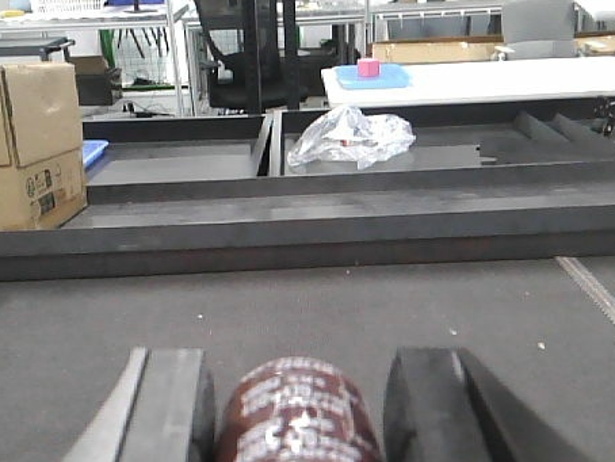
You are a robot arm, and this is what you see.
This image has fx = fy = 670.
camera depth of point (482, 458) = 8.9cm
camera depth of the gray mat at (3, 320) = 83.8cm
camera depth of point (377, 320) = 80.0cm
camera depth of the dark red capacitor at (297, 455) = 9.3cm
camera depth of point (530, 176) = 115.4cm
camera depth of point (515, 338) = 75.9cm
